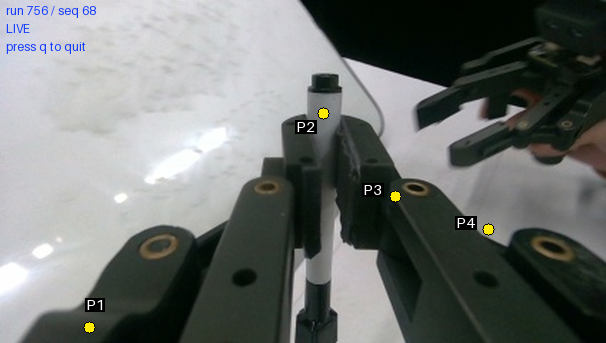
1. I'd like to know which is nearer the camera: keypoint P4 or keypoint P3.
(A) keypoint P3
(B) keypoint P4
A
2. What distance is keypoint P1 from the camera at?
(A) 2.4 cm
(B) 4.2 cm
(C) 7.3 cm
B
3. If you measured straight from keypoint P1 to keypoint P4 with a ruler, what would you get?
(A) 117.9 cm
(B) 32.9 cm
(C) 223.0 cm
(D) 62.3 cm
B
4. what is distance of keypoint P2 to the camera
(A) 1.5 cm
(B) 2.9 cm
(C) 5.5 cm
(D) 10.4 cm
D
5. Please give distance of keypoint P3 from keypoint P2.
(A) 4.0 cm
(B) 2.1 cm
A
